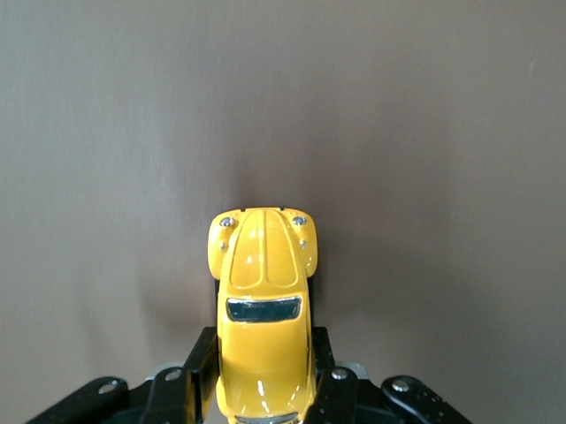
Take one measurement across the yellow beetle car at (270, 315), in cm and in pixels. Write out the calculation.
Actual size ≈ 3.6 cm
Edge pixels: (217, 315), (309, 315)
Apparent size = 309 - 217 = 92 px
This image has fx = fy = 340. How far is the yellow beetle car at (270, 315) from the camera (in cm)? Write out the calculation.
Distance = focal length · actual size / apparent size = 340 · 3.6 / 92 = 13.3 cm
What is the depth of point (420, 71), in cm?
16.3
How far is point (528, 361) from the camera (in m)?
0.186
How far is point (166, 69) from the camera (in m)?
0.151
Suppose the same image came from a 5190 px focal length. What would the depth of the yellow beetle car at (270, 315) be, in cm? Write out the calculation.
Distance = focal length · actual size / apparent size = 5190 · 3.6 / 92 = 203.1 cm
